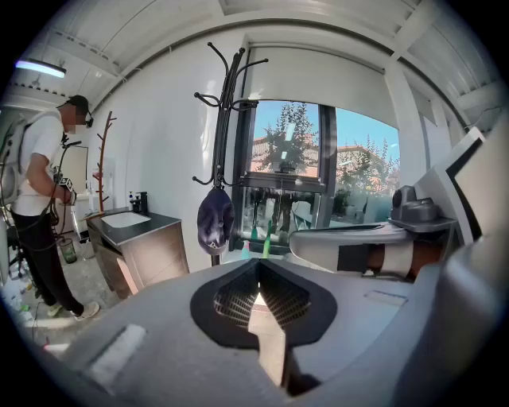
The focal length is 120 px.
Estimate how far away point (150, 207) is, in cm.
81.4
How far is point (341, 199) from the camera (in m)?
0.937
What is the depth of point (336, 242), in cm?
7.5
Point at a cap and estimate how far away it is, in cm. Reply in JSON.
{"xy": [216, 214], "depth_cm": 33.7}
